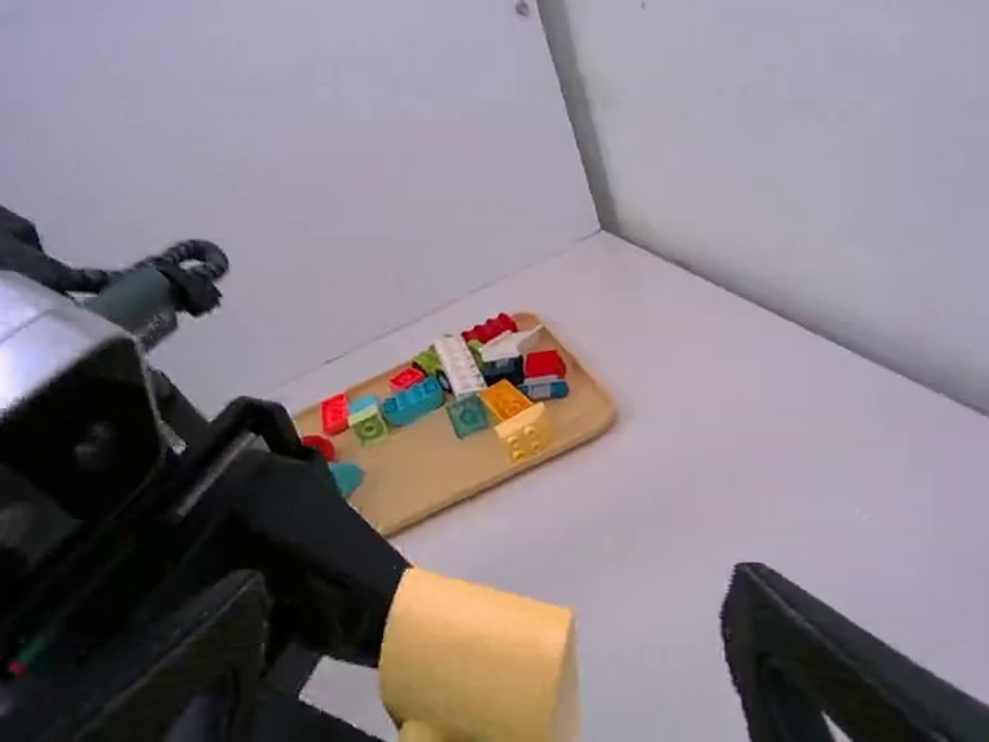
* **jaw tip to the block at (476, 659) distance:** 1.3 cm.
